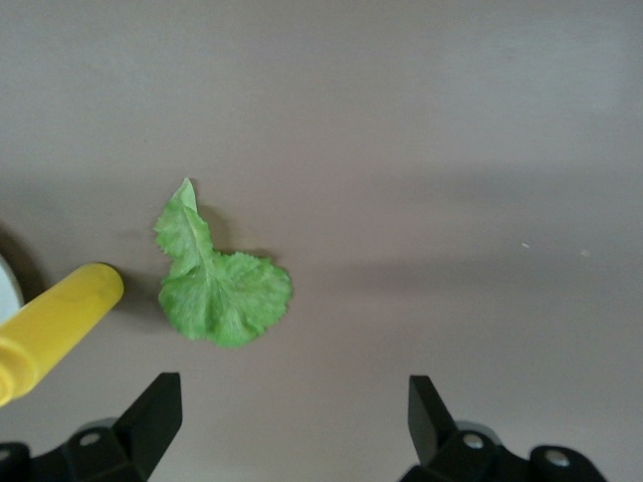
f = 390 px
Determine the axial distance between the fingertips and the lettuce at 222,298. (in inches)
8.4 in
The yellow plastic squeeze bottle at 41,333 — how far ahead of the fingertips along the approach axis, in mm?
104 mm
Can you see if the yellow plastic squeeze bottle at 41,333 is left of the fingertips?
yes
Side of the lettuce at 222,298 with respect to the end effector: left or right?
left
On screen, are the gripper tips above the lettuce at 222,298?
no
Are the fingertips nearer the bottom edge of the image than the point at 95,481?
no
